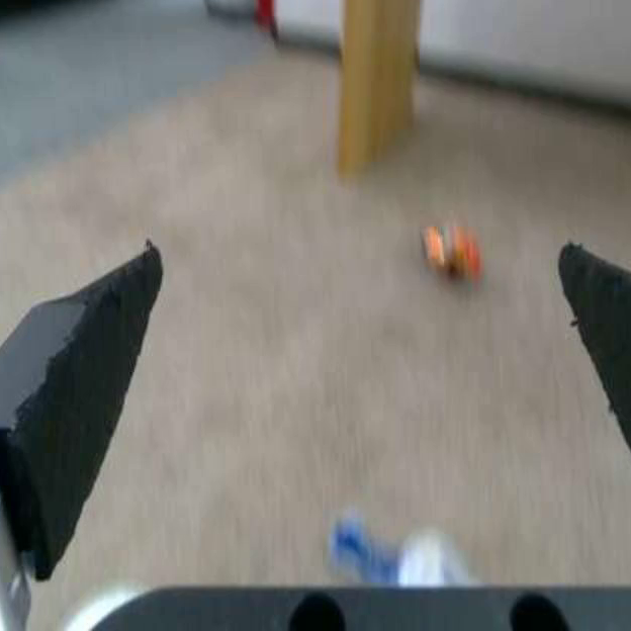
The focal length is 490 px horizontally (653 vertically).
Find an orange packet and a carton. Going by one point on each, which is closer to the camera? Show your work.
Orange packet: at (452, 251), depth ≈ 70.9 cm
Carton: at (388, 554), depth ≈ 43.1 cm
Comparison: 43.1 < 70.9
Closer: carton
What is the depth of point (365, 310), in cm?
68.5
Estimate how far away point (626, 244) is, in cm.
82.4
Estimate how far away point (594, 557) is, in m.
0.445
